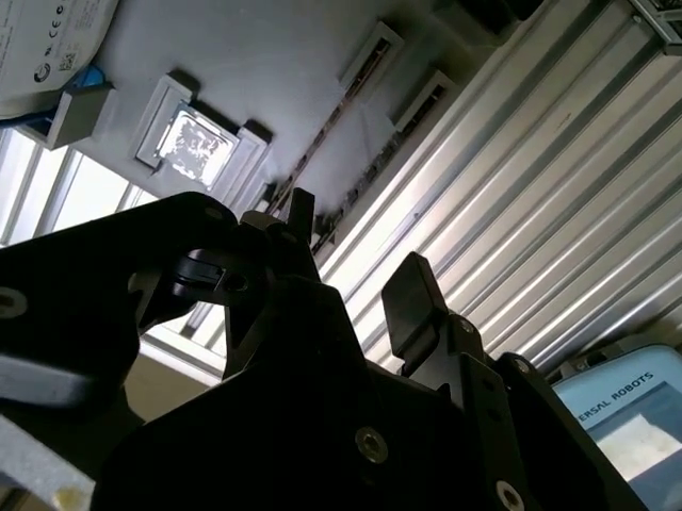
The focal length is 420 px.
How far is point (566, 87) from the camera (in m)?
0.237
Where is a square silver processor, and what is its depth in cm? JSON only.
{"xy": [195, 146], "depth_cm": 23.6}
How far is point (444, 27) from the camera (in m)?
0.218
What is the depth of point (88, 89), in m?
0.216
